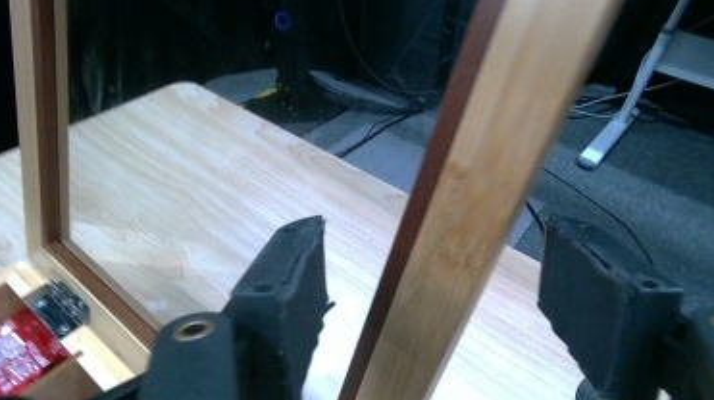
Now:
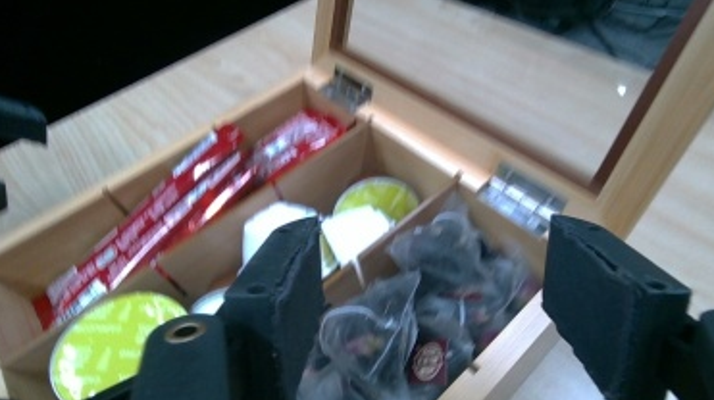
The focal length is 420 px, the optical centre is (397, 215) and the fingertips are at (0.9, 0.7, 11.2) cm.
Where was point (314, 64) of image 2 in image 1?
[30, 259]
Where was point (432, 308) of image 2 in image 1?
out of view
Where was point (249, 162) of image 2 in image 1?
out of view
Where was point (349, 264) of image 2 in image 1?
out of view
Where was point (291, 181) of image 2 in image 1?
out of view
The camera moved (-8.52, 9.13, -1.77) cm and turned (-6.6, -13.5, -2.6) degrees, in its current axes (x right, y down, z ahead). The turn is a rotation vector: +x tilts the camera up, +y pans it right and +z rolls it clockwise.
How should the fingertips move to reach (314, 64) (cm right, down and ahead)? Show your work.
Same point in image 1: (30, 259)
Lens distortion: small
Without the rotation = (30, 259) rotated by (6.6, 13.5, 2.6) degrees = (177, 195)
Shift in x = 177 - 314 = -137 px
Pixels from centre = 177 - 397 = -220 px
Depth = (focal length * move right - pixels from centre * move ahead) / shift = (420 * (-8.52) - (-220) * (-1.77)) / (-137) = (-3578.4 - 389.4) / (-137) = -3967.8 / (-137) = 29.0 cm
Right of the camera = (x - centre x) * depth / focal length = (314 - 397) * 29.0 / 420 = -5.7 cm
Down from the camera = (y - centre y) * depth / focal length = (64 - 215) * 29.0 / 420 = -10.4 cm
From the fingertips = (right, down, depth) - fingertips = (-5.7, -10.4, 29.0) - (0.9, 0.7, 11.2) = (-6.6, -11.1, 17.8) cm
Between the fingers? no
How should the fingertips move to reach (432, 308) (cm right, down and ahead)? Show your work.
Same point in image 1: out of view, so can't triangulate
Depth by eye: about 18.8 cm
Right of the camera = (x - centre x) * depth / focal length = (432 - 397) * 18.8 / 420 = 1.6 cm
Down from the camera = (y - centre y) * depth / focal length = (308 - 215) * 18.8 / 420 = 4.2 cm
From the fingertips = (right, down, depth) - fingertips = (1.6, 4.2, 18.8) - (0.9, 0.7, 11.2) = (0.7, 3.5, 7.6) cm
Between the fingers? no
